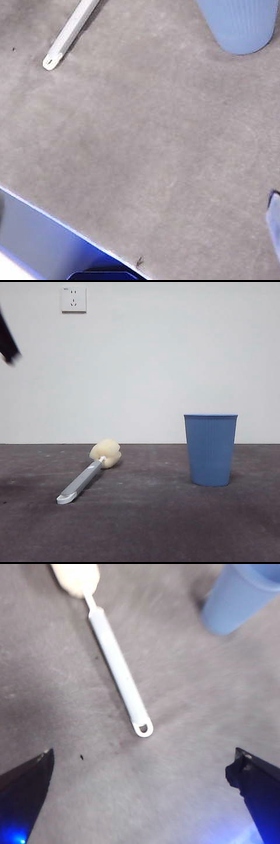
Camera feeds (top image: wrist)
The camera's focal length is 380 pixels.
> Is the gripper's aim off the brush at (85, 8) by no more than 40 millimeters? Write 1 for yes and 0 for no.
0
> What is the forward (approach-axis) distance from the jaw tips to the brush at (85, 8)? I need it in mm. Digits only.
370
